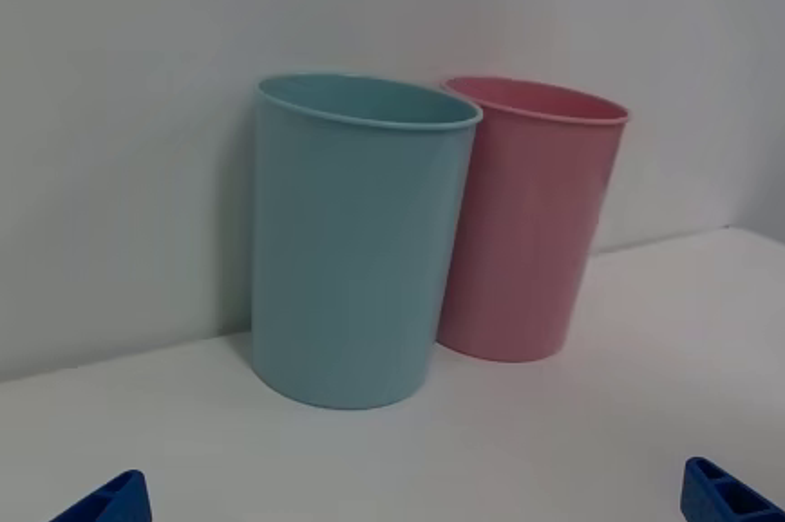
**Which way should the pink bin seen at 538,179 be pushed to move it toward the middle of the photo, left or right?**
left

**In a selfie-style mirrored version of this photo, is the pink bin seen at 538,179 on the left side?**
yes

